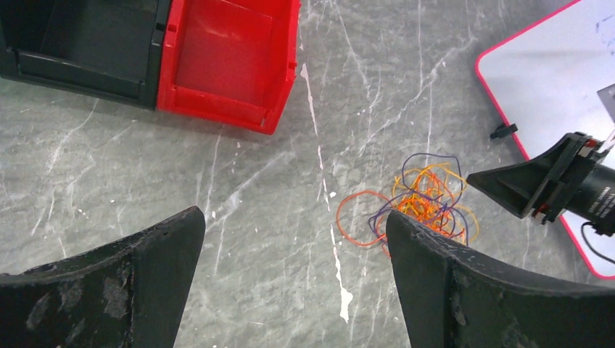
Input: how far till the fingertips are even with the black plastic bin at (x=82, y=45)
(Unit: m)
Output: 0.216
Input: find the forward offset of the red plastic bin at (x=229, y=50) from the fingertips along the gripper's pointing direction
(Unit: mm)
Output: 271
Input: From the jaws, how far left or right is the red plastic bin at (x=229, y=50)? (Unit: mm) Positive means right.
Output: -89
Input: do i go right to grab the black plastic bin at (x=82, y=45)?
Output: No.
